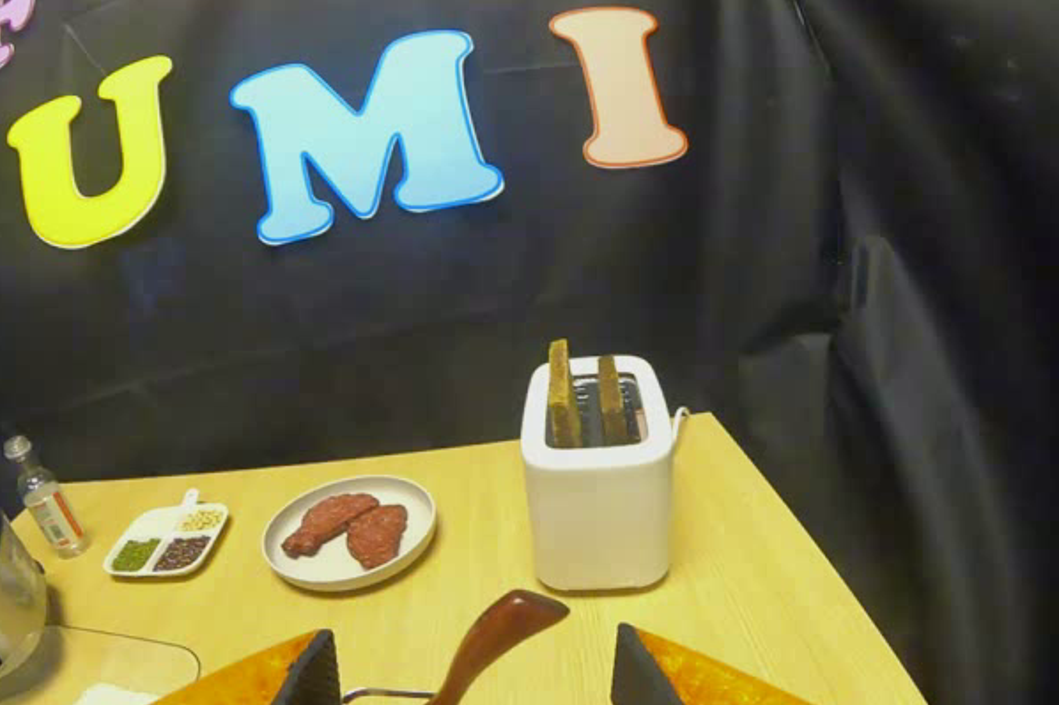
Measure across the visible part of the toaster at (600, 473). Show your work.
True size ≈ 11.5 cm
Opposite edges: (525, 473), (672, 473)
Size in pixels = 672 − 525 = 147 px
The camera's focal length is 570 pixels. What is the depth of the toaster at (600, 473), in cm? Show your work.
Distance from the camera = focal length × true size ÷ size in pixels = 570 × 11.5 ÷ 147 = 44.6 cm
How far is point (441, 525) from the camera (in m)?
0.616
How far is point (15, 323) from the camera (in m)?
0.762
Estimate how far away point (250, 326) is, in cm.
81.6
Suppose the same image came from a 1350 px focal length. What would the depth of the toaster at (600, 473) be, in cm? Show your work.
Distance from the camera = focal length × true size ÷ size in pixels = 1350 × 11.5 ÷ 147 = 105.6 cm
